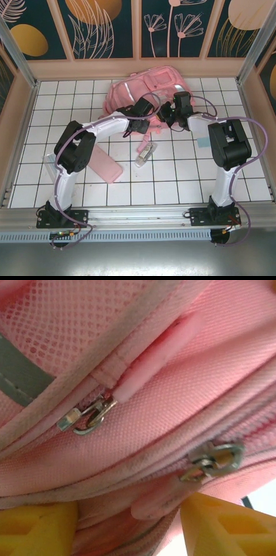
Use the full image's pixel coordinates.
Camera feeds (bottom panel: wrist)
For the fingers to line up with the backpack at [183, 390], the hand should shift 16 mm to the right.
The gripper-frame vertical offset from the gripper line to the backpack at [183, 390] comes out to 50 mm up.
